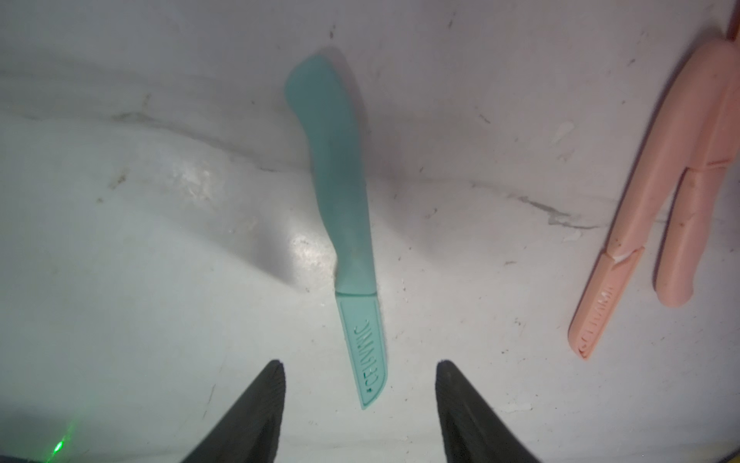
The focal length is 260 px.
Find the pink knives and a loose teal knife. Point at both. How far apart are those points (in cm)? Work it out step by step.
Pink knives: pixel (656, 192), depth ~ 12.1 cm
Loose teal knife: pixel (348, 224), depth ~ 10.9 cm
Gap across the image ~ 14.4 cm
Depth gap = 12.1 - 10.9 = 1.2 cm
Total distance = sqrt(gap across the image**2 + depth gap**2) = sqrt(14.4**2 + 1.2**2) = 14.4 cm
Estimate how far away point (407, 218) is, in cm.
11.3
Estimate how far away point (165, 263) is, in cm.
10.4
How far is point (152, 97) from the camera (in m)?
0.08
